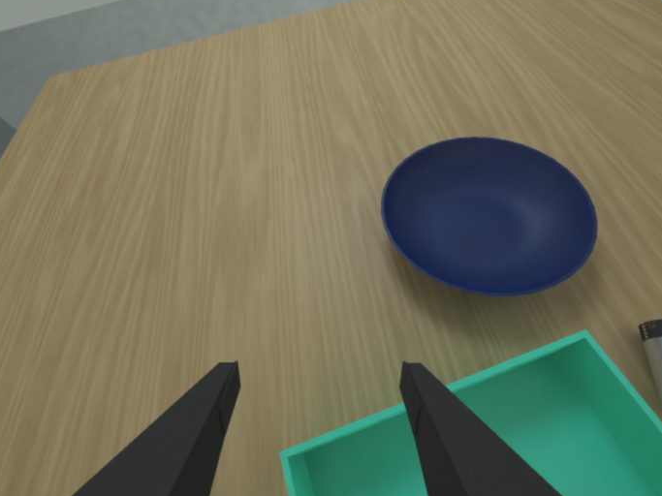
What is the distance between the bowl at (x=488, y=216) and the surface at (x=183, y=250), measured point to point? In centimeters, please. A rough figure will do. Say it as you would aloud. Thirty-five centimetres
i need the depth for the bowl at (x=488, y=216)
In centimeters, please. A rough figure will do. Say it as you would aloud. Thirty-three centimetres
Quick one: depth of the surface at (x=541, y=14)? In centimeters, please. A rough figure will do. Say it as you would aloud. Fifty-one centimetres
